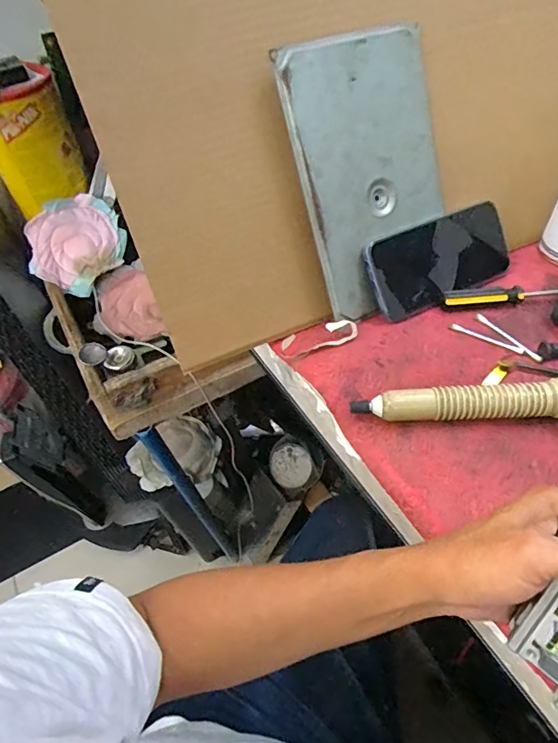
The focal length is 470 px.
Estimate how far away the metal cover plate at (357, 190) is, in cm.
43.3
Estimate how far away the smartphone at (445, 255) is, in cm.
47.2
